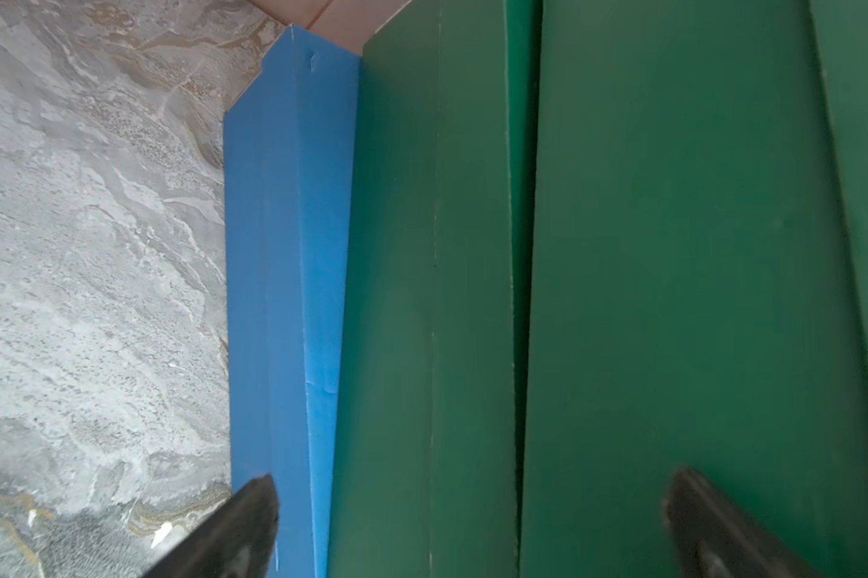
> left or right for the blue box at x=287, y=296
Hmm, left.
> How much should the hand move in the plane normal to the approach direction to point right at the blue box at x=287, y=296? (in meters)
Shift 0.102 meters left and 0.029 meters down.
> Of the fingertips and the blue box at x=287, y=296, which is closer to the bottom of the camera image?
The fingertips are nearer the bottom of the camera image than the blue box at x=287, y=296.
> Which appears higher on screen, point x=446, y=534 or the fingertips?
In the shot, the fingertips appear higher than point x=446, y=534.
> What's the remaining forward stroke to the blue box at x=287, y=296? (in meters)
Around 0.127 meters to go.
